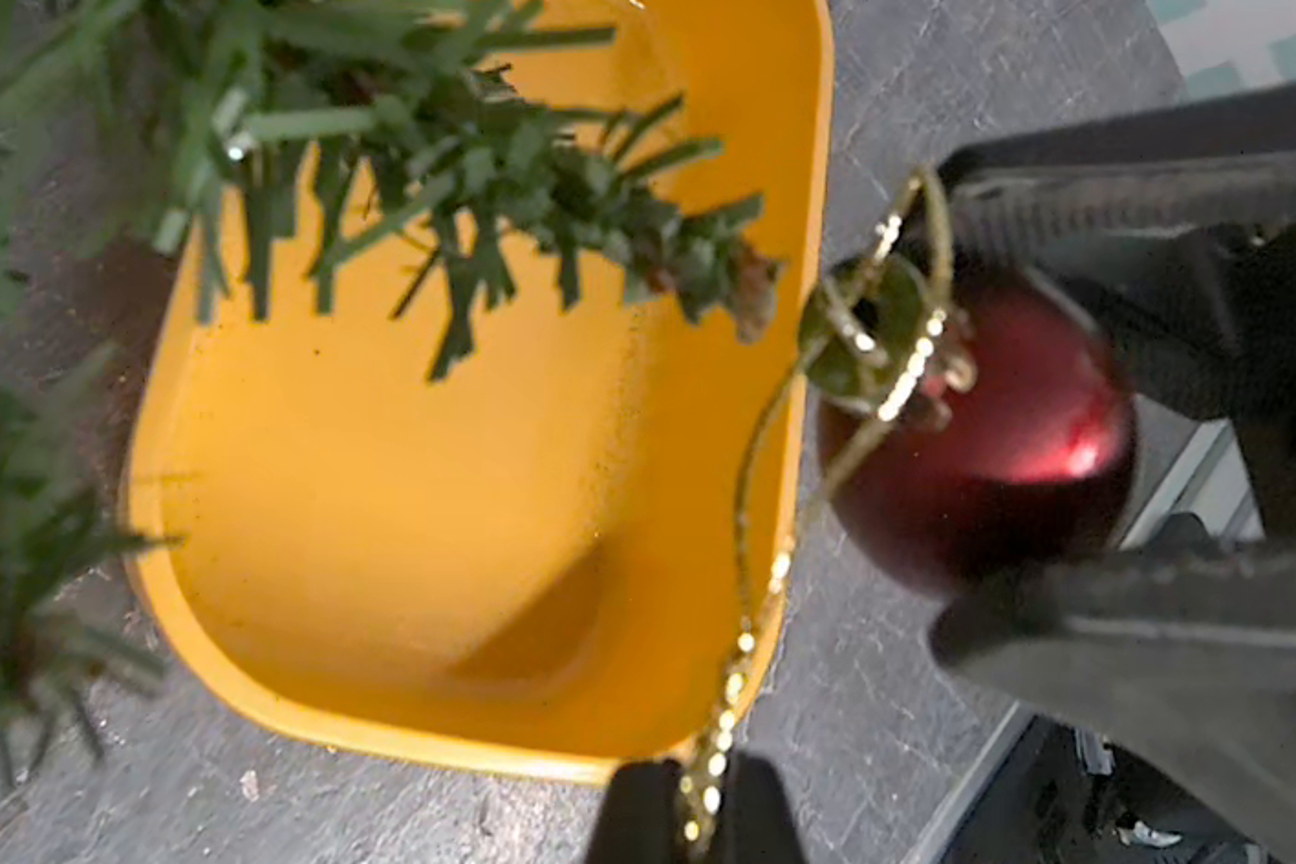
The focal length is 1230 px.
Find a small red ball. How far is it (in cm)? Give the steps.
Position in the image: (996, 482)
Edges: (930, 592), (1083, 319)
Size in pixels = √((1083 − 930)² + (592 − 319)²) = 313 px
Physical size ≈ 2.5 cm
Depth = focal length × physical size ÷ size in pixels = 1230 × 2.5 ÷ 313 = 9.8 cm
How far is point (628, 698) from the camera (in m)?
0.331
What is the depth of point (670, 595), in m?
0.342
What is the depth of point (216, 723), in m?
0.292
